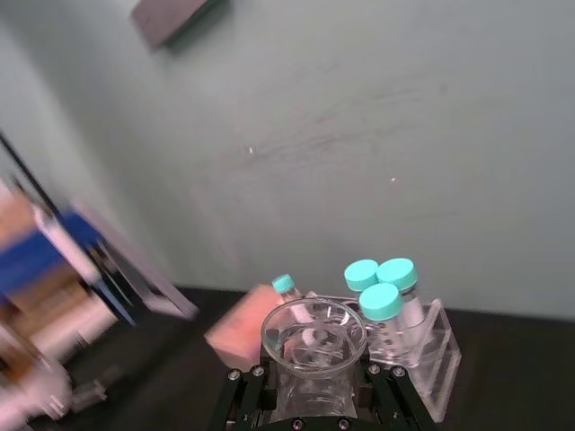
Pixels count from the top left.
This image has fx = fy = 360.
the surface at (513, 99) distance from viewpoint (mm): 509
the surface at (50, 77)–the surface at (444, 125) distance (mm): 1264
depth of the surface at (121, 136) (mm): 1144
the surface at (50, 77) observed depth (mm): 1188
